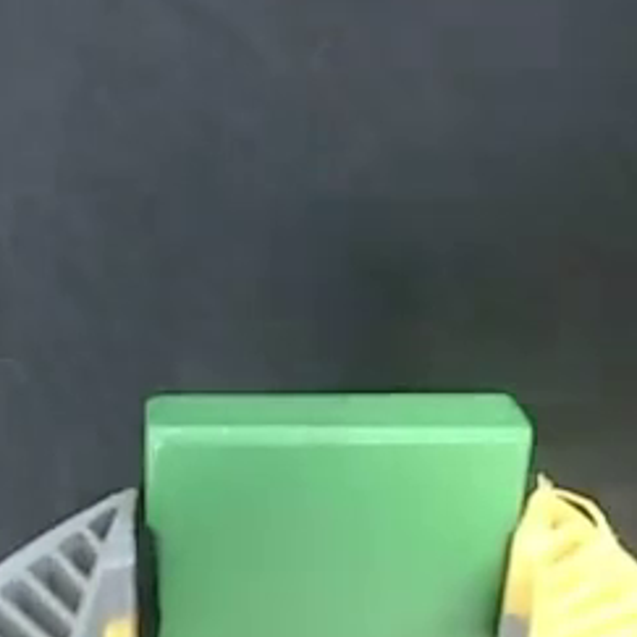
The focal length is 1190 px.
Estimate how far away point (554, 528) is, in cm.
12.4
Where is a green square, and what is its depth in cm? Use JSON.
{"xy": [331, 530], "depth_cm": 12.3}
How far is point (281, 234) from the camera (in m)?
0.142
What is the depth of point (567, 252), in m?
0.143
